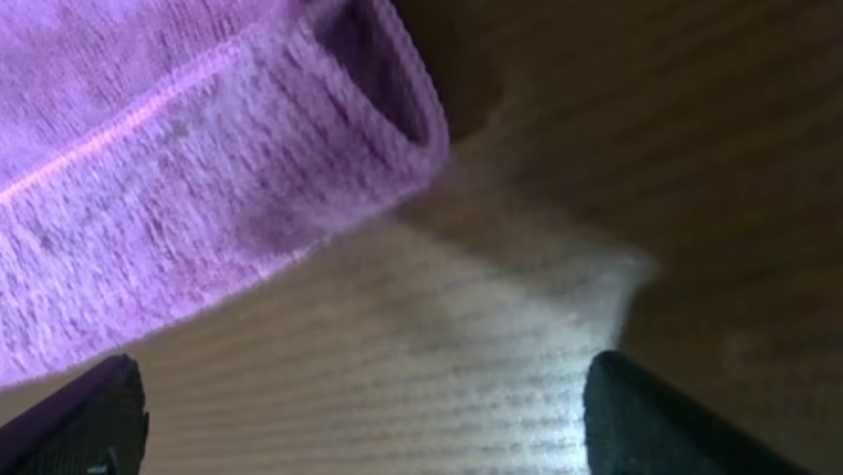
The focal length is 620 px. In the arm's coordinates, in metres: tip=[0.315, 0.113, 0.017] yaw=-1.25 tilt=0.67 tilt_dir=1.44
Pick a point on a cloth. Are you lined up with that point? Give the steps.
Cloth: at (157, 112)
Spot straight below the gripper: (443, 342)
Gap right in the picture ≈ -0.060 m
Gap up in the picture ≈ 0.042 m
Picture right, in the arm's axes = (cos(yaw), sin(yaw)) = (cos(-1.25), sin(-1.25)) = (0.315, -0.949)
Picture up, in the arm's axes = (-sin(yaw), cos(yaw)) = (0.949, 0.315)
Move = gap right × picture right + gap up × picture up = -0.060 × (0.315, -0.949) + 0.042 × (0.949, 0.315) = (0.021, 0.070) m
Target = tip + move = (0.315, 0.113) + (0.021, 0.070) = (0.336, 0.183) m
Distance to move = √(0.021² + 0.070²) = 0.073 m
Lined up (within 0.02 m)? 0.073 ≥ 0.02, so no
